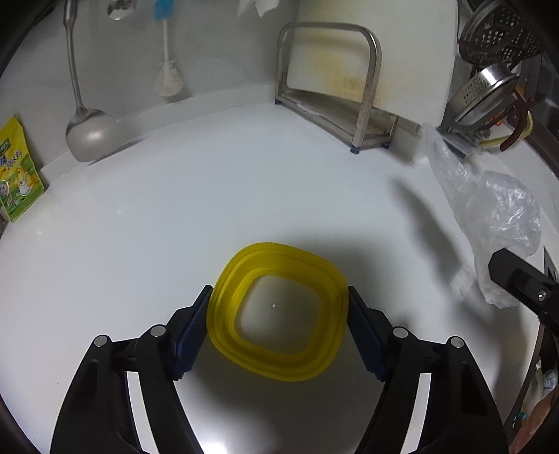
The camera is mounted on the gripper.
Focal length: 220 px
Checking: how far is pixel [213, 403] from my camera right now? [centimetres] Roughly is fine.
The depth is 9 cm.
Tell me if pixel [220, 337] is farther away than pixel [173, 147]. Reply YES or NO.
NO
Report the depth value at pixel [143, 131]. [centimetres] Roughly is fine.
The camera is 28 cm from pixel [143, 131].
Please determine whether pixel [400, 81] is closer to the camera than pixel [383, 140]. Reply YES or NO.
YES
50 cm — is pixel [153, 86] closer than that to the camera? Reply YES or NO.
YES
